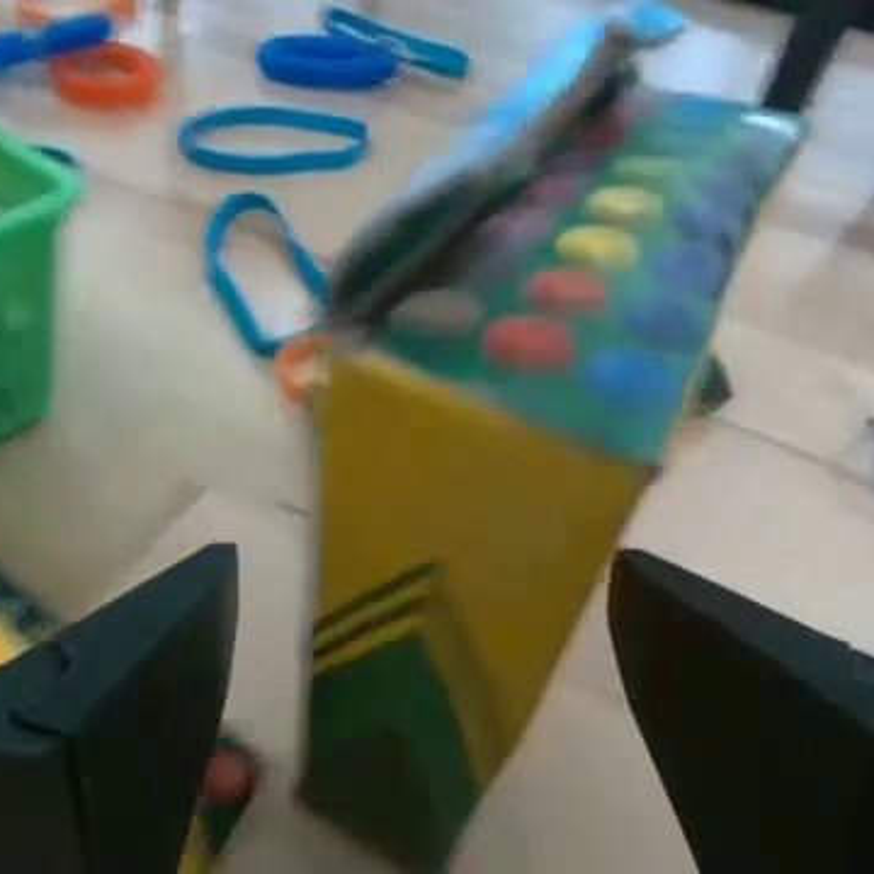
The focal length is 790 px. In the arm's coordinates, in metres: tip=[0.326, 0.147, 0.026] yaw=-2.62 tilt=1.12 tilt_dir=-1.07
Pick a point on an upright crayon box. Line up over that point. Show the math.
Upright crayon box: pixel (506, 462)
Where the gripper would land: (413, 710)
Offset right in the picture ≈ -0.003 m
Offset up in the picture ≈ -0.023 m (measured parallel to the ground, though from here the point appears above the landing spot)
Picture right, in the arm's axes = (cos(yaw), sin(yaw)) = (cos(-2.62), sin(-2.62)) = (-0.867, -0.498)
Picture up, in the arm's axes = (-sin(yaw), cos(yaw)) = (0.498, -0.867)
Move = offset right · picture right + offset up · picture up = -0.003 · (-0.867, -0.498) + (-0.023) · (0.498, -0.867) = (-0.009, 0.021) m
Target = tip + move = (0.326, 0.147) + (-0.009, 0.021) = (0.317, 0.168) m
Length of the move = √((-0.009)² + 0.021²) = 0.023 m
Lined up already (within 0.02 m)? 0.023 ≥ 0.02, so no
